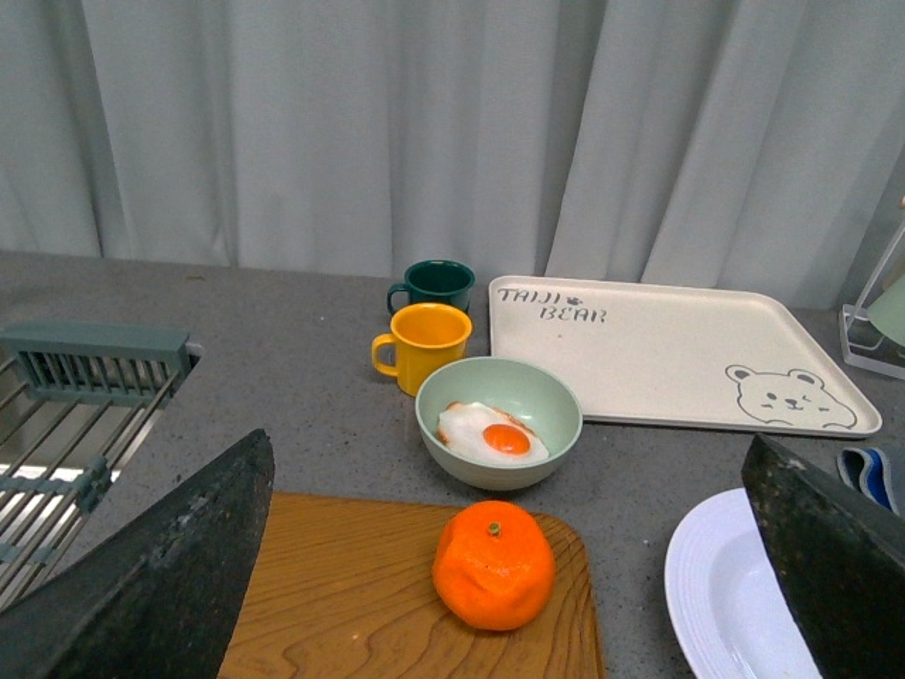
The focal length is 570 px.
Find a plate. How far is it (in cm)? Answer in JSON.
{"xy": [648, 354], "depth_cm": 62.7}
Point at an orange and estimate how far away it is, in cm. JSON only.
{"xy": [495, 565], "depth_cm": 31.9}
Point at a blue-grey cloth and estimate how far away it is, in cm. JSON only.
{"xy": [868, 470], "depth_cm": 47.3}
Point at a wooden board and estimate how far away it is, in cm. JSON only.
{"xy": [344, 601], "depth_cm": 35.0}
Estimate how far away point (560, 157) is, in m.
0.662
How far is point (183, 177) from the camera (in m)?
0.687
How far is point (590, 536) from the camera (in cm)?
41.8
